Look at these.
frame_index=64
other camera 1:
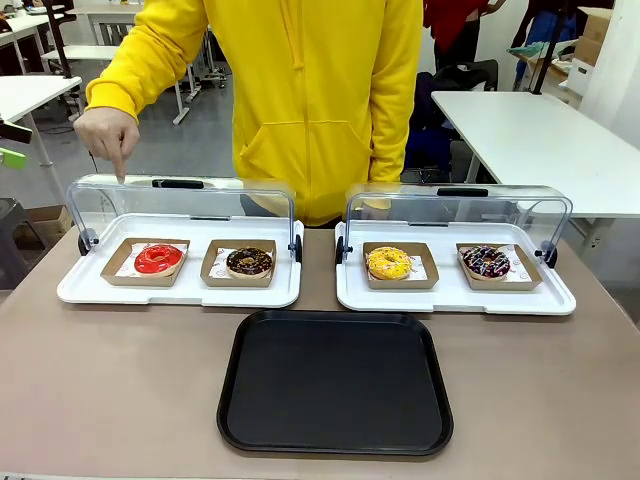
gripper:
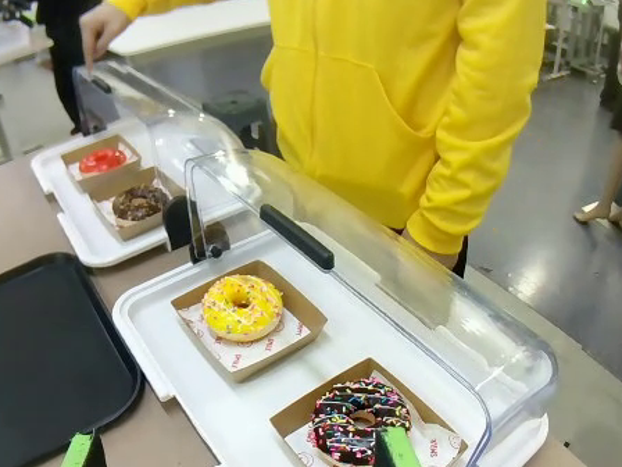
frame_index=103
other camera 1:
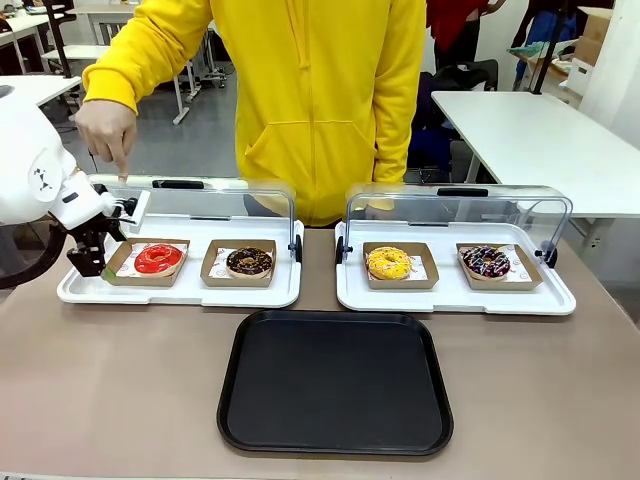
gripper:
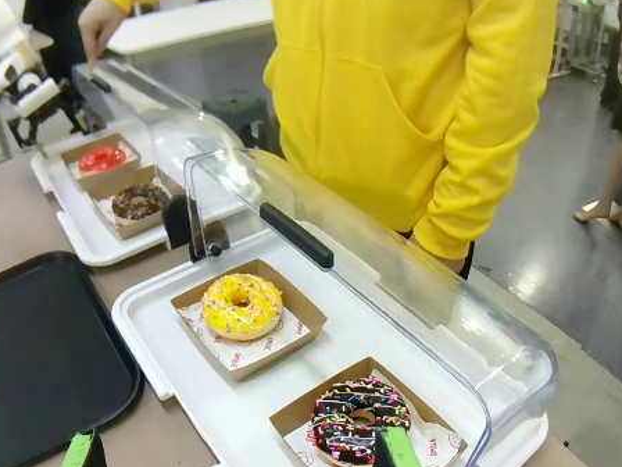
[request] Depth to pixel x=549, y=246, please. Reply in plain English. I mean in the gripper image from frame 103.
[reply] It's roughly 83.3 inches from the lens.
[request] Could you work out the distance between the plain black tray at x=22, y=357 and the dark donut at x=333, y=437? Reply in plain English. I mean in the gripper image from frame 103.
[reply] Somewhere around 15.9 inches.
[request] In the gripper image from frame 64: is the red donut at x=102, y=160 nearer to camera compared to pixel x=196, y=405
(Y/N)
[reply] N.
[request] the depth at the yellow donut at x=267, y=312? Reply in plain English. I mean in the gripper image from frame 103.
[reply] I'd say 22.3 inches.
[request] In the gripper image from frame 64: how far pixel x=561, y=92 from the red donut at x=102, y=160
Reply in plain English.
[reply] Just about 157.3 inches.
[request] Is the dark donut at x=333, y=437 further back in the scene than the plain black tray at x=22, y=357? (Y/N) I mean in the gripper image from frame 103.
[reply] N.
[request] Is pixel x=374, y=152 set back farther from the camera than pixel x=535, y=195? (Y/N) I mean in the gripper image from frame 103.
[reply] N.
